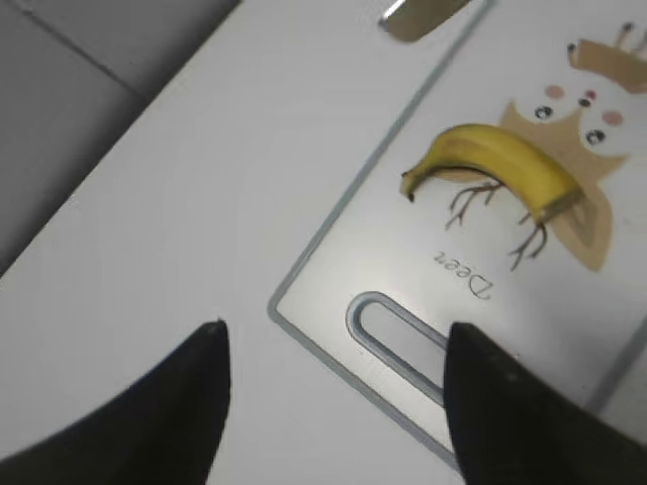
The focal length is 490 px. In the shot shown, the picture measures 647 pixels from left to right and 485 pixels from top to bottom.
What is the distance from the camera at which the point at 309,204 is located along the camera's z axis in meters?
0.415

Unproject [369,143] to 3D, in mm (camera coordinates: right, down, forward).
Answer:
(35, -70, 408)

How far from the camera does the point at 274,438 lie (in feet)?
1.252

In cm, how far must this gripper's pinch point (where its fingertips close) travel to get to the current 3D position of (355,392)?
26.4

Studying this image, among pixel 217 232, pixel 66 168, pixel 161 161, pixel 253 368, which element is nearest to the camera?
pixel 253 368

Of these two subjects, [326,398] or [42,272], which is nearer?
[326,398]

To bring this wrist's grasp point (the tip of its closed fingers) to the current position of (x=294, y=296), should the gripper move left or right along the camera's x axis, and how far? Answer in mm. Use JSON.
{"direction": "left", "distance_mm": 28}

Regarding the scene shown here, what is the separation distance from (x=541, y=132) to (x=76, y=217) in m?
0.433

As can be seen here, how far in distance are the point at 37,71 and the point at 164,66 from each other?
12.3 centimetres

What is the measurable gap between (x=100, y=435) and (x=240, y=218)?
367 mm

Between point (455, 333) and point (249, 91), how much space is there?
0.396 meters

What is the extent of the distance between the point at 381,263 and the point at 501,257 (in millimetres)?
86

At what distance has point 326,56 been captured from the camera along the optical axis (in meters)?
0.443

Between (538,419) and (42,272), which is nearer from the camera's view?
(538,419)

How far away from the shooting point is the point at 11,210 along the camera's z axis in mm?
507

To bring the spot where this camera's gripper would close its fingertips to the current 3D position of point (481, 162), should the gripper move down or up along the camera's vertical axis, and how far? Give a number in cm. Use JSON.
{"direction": "up", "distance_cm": 7.8}

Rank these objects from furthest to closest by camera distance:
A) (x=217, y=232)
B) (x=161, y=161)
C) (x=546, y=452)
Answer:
(x=161, y=161) → (x=217, y=232) → (x=546, y=452)

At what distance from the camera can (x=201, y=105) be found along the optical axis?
479mm

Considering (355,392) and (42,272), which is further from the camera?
(42,272)

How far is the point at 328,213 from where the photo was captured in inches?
16.02

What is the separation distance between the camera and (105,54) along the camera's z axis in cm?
47.6

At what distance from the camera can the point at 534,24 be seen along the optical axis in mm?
383

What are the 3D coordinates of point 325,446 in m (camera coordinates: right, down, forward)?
(-0.002, 0.160, 0.367)

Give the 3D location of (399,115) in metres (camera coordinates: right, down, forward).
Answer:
(0.059, -0.092, 0.404)

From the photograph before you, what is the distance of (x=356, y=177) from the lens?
401 millimetres

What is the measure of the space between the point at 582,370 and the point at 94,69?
48.2cm

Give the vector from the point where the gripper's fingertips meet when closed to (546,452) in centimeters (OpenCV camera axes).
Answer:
(2.8, -0.2, -5.1)
